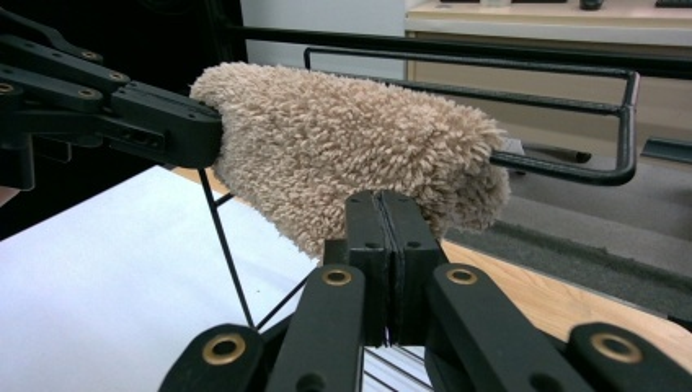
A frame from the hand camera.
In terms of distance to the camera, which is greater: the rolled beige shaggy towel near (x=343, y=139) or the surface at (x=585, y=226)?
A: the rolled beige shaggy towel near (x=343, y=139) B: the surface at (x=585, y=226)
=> B: the surface at (x=585, y=226)
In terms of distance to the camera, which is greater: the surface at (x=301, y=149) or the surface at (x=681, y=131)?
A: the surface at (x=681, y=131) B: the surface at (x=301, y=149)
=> A: the surface at (x=681, y=131)
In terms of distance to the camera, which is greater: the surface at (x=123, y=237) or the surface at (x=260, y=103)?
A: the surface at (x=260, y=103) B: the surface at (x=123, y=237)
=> B: the surface at (x=123, y=237)
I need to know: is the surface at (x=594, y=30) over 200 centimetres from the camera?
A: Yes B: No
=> B: No
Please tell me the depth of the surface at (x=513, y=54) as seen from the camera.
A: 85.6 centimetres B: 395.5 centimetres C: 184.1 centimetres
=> A: 85.6 centimetres
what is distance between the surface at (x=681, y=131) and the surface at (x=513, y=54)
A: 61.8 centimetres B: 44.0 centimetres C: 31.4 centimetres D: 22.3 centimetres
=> A: 61.8 centimetres
